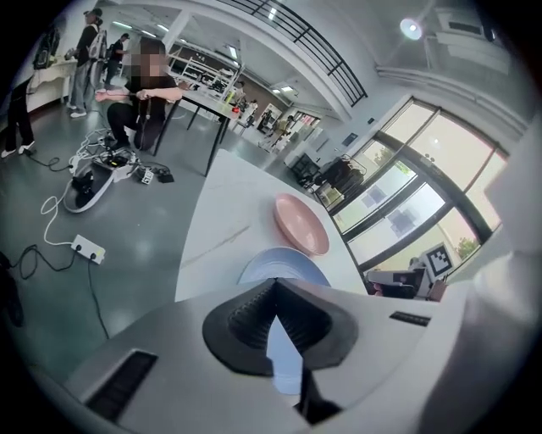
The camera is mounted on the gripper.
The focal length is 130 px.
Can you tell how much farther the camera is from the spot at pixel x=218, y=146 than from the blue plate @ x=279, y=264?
Approx. 1.86 m.
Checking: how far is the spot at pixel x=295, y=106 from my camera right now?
Approx. 4.83 m.
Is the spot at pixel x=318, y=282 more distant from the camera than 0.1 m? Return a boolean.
True
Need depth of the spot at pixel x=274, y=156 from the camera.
Approx. 4.27 m.
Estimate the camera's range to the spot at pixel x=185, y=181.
Approx. 1.18 m.
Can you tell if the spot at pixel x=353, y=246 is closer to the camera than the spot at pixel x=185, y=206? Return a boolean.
False
